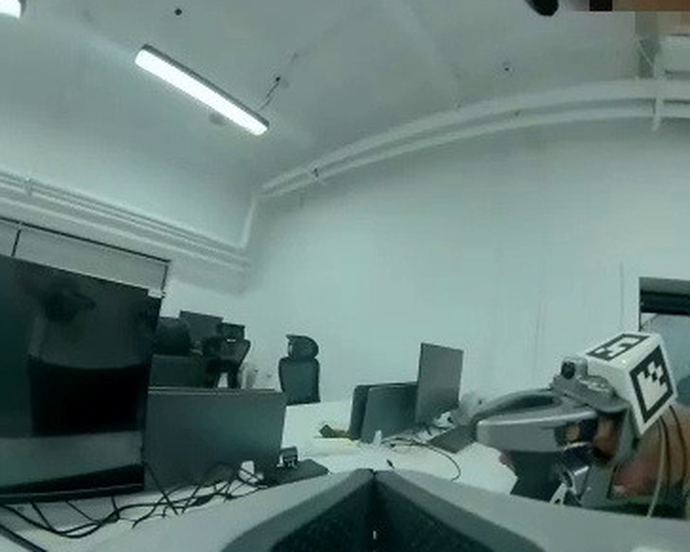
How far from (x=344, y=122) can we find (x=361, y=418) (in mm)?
2936

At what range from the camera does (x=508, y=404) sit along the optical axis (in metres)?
0.222

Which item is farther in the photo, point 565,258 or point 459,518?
point 565,258

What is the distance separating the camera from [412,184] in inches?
102.14

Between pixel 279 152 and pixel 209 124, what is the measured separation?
0.889 meters

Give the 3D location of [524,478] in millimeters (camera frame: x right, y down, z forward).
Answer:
(168, 185, 193)

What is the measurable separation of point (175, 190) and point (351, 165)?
1.946 m

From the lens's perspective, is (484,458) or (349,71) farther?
(349,71)

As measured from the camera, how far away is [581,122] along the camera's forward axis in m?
1.712

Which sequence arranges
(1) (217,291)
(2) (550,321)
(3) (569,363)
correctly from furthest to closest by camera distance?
(1) (217,291) → (2) (550,321) → (3) (569,363)

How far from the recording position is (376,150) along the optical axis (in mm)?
2601

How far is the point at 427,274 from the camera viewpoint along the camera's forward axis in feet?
7.320

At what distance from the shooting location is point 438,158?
2.490 meters

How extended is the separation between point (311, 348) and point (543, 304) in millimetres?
1638

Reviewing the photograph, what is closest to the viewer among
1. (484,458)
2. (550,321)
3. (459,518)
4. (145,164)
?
(459,518)

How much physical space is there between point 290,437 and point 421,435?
65.7 cm

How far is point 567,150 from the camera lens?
174.1 cm

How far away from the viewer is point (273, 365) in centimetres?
321.2

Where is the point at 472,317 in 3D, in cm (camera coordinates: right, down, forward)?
(90.7, 27.7, 188.6)

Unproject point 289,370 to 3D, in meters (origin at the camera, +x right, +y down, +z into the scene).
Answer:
(-0.370, 0.601, 1.758)

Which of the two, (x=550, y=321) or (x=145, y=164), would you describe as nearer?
(x=550, y=321)

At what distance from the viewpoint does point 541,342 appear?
1532mm

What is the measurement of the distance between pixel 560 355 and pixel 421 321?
1027 millimetres
